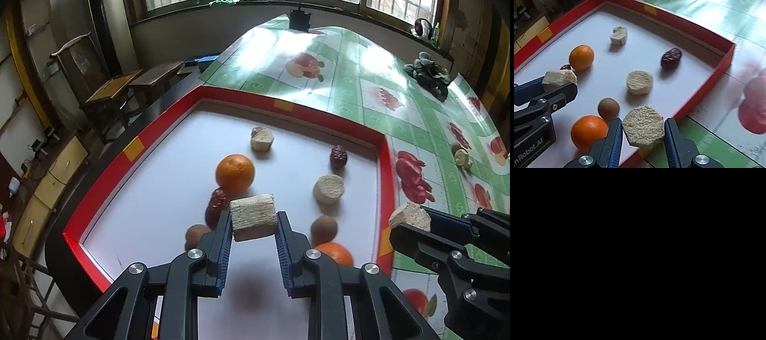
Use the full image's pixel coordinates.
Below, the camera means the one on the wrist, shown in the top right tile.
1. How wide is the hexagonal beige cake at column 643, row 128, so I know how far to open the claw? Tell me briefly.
Just about 2.6 cm.
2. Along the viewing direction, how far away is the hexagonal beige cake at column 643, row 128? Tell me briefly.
11.4 cm or so.
